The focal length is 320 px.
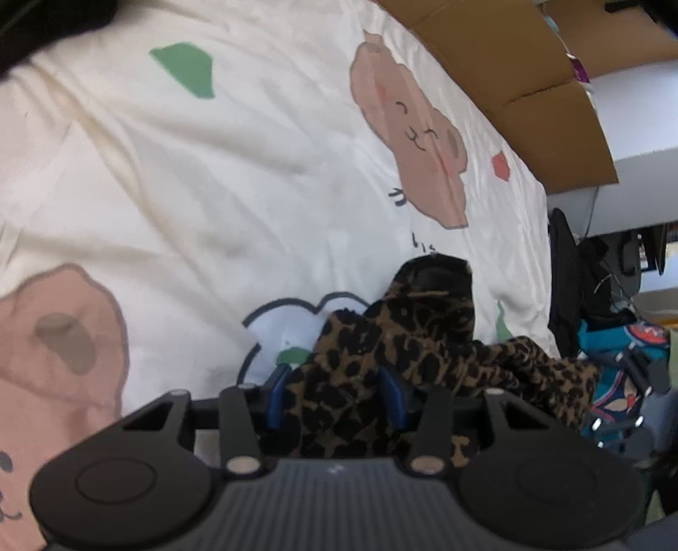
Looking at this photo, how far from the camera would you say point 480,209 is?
0.348 metres

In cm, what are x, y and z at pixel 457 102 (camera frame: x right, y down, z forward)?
(18.6, -29.2, 38.2)

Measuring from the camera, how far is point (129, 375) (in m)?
0.111

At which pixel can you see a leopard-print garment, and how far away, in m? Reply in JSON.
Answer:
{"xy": [406, 351], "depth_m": 0.166}

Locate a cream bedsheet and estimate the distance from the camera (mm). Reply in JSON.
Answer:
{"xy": [212, 177], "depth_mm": 140}

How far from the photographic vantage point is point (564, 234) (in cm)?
51.4

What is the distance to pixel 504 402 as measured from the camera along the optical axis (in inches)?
3.07

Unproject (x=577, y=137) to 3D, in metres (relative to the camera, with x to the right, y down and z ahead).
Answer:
(0.464, -0.299, 0.398)

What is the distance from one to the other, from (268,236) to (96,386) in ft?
0.375

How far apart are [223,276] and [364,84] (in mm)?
217

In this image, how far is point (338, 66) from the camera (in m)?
0.214

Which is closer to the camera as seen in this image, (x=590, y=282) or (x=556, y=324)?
(x=556, y=324)

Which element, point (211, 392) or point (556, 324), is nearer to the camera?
point (211, 392)

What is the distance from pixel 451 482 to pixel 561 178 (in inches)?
27.14

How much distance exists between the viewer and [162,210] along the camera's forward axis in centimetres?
12.1

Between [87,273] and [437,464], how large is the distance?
0.472 feet

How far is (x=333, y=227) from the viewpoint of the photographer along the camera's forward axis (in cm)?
18.8

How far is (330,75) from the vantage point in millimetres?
206

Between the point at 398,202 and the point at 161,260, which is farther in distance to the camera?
the point at 398,202
